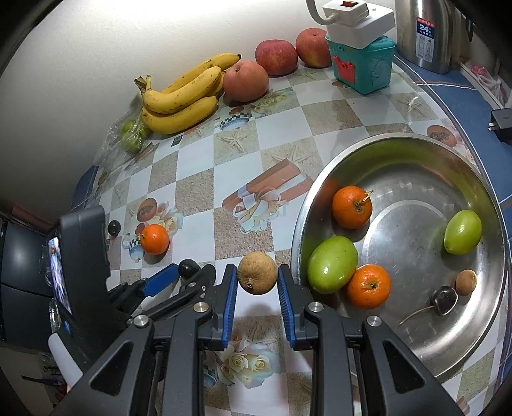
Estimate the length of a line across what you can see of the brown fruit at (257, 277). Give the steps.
Physical size ≈ 2.7 cm
Edge pixels: (257, 251), (257, 295)
Size in pixels = 295 - 251 = 44 px
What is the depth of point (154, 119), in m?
0.301
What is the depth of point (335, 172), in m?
0.158
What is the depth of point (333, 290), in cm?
12.3
